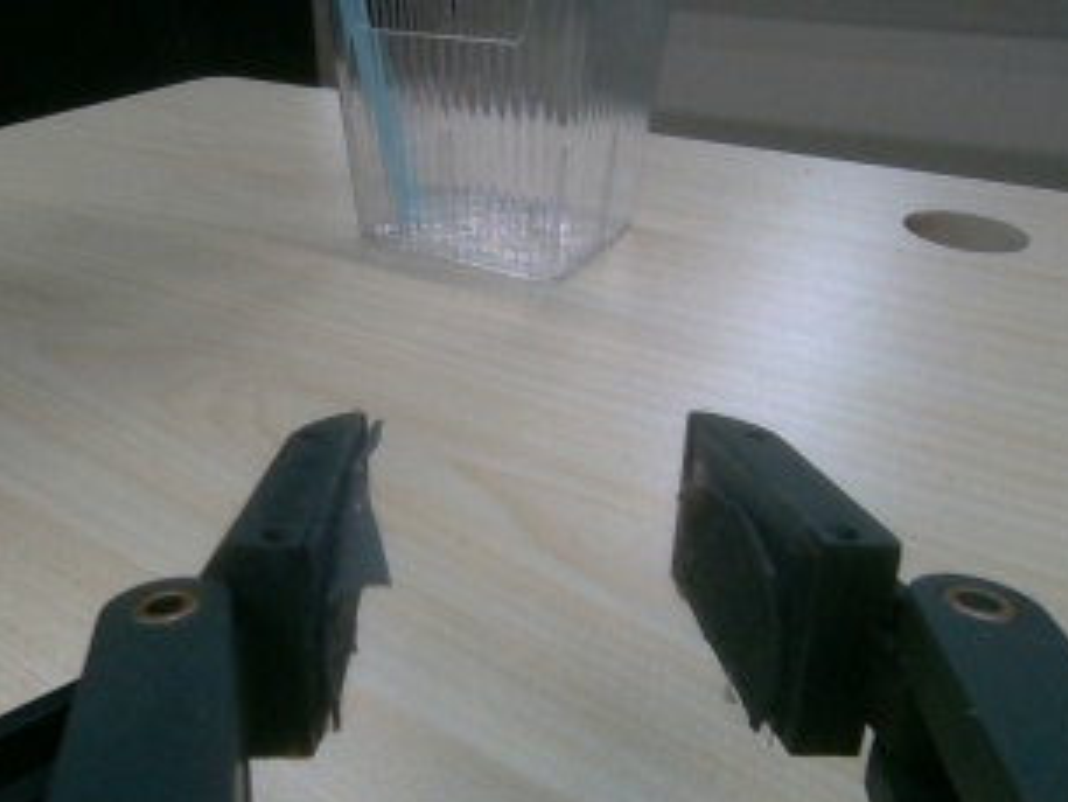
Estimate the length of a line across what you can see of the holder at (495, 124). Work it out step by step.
True size ~ 12.1 cm
Edge pixels: (348, 141), (646, 141)
Apparent size = 646 - 348 = 298 px
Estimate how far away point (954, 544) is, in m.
0.178
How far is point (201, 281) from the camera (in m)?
0.300
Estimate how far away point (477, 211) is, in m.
0.292
